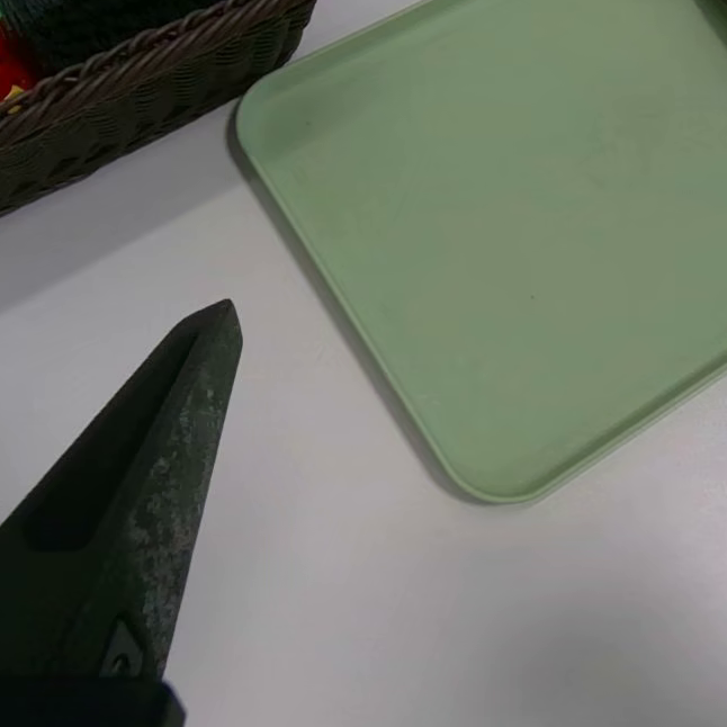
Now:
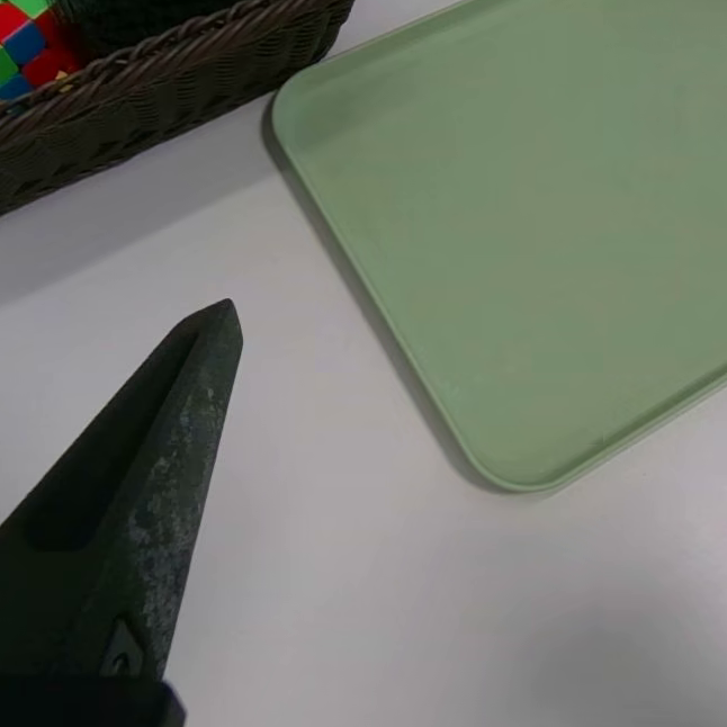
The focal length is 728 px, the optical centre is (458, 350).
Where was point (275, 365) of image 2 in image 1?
[248, 381]
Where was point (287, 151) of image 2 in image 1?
[252, 159]
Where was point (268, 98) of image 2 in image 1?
[231, 106]
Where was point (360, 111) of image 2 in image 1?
[327, 116]
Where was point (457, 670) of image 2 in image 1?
[442, 685]
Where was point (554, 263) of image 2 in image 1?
[529, 266]
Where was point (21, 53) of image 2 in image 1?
out of view
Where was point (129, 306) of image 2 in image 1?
[97, 326]
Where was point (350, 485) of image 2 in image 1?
[328, 501]
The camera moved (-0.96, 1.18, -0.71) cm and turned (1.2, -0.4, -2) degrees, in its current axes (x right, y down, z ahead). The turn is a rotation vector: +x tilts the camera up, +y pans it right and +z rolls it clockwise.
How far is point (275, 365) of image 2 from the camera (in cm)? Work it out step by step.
In image 1: (248, 381)
Lens distortion: small
With the camera's turn undone = (248, 381) rotated by (-1.2, 0.4, 2) degrees = (252, 389)
Disparity in y = 389 - 365 = 24 px
Pixels from centre = 389 - 350 = 39 px
Depth = (focal length × move down - pixels from centre × move ahead) / disparity = (728 × 1.18 - 39 × (-0.71)) / 24 = (859.04 - (-27.69)) / 24 = 886.73 / 24 = 36.9 cm
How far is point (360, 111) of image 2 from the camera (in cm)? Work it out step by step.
In image 1: (327, 116)
Lens distortion: small
With the camera's turn undone = (327, 116) rotated by (-1.2, 0.4, 2) degrees = (341, 129)
Disparity in x = 341 - 360 = -19 px
Pixels from centre = 341 - 458 = -117 px
Depth = (focal length × move right - pixels from centre × move ahead) / disparity = (728 × (-0.96) - (-117) × (-0.71)) / (-19) = (-698.88 - 83.07) / (-19) = -781.95 / (-19) = 41.2 cm
